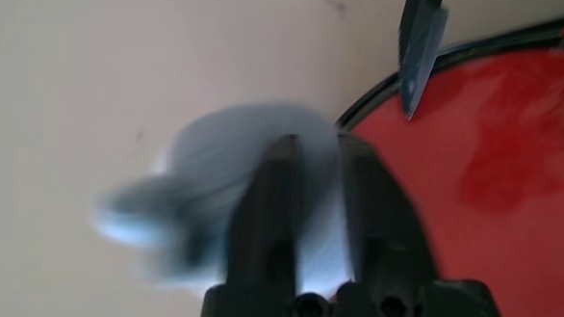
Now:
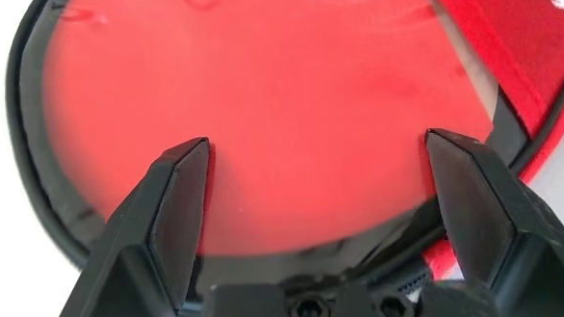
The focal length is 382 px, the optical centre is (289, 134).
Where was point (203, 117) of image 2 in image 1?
hidden
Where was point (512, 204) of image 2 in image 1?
on the gripper
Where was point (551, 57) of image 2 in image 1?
out of view
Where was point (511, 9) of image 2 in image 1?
out of view
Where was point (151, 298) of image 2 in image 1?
on the gripper
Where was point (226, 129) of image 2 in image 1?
hidden
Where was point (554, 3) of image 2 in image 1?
out of view
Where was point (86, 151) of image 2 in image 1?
out of view
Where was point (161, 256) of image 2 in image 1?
on the gripper
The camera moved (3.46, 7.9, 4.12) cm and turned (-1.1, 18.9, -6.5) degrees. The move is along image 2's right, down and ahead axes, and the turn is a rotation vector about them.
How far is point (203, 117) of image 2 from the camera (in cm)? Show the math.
Same point in image 1: hidden, so can't triangulate
Depth by eye: about 13.8 cm
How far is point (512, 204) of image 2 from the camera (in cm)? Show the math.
Same point in image 1: it moves with the camera, so can't triangulate
Depth by eye: about 8.0 cm
